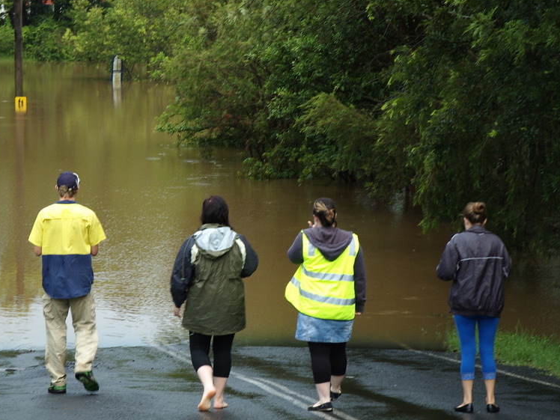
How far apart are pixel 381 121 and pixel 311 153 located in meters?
12.6

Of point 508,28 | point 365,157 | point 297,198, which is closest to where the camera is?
point 508,28

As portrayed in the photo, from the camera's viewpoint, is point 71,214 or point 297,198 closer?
point 71,214

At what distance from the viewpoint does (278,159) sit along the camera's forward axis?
4574 centimetres

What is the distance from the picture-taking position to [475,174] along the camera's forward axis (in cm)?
2505

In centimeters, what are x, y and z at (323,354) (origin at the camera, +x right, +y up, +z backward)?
(29, -95, -1340)

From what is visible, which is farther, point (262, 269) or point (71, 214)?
point (262, 269)

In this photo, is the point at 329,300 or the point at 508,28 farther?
the point at 508,28

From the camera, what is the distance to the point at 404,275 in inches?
1134

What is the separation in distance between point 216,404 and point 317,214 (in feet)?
4.70

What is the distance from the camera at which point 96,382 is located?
1521 cm

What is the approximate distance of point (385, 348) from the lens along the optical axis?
21321mm

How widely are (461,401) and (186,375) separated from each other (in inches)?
129

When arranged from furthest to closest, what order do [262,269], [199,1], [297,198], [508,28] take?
[199,1]
[297,198]
[262,269]
[508,28]

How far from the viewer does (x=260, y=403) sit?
46.5 feet

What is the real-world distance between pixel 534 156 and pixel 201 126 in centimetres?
2642

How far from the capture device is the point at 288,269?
2889cm

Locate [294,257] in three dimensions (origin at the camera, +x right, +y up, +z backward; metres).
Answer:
(0.10, -0.31, -13.34)

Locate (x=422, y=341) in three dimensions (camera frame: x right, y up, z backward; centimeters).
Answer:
(155, -143, -2222)

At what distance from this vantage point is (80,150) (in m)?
55.8

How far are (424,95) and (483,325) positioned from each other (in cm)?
1230

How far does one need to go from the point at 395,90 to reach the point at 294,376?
1947cm

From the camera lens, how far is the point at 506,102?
76.2 feet
